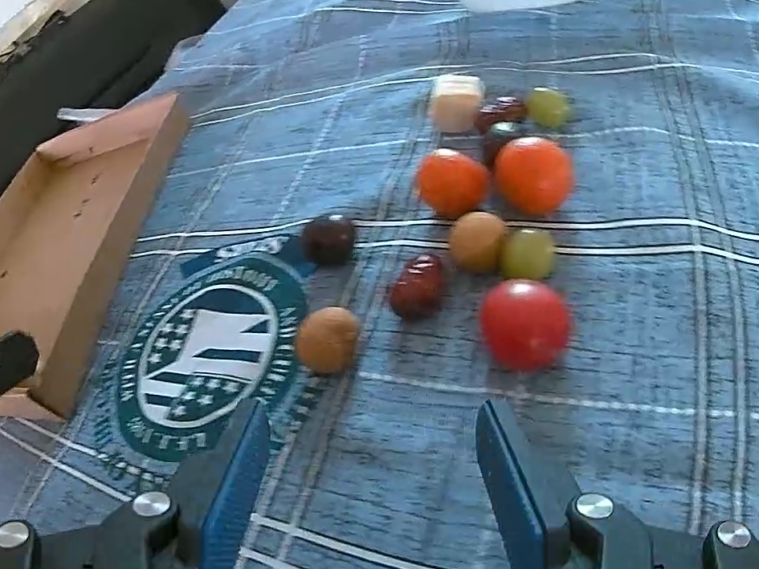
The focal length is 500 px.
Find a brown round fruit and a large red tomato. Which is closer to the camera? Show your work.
Brown round fruit: pixel (326, 340), depth ≈ 19.4 cm
Large red tomato: pixel (525, 323), depth ≈ 16.2 cm
Comparison: 16.2 < 19.4
Answer: large red tomato
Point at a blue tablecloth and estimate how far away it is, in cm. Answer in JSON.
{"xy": [738, 320], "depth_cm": 15.0}
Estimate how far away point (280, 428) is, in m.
0.20
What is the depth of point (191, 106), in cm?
43.9
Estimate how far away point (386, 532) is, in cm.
15.5
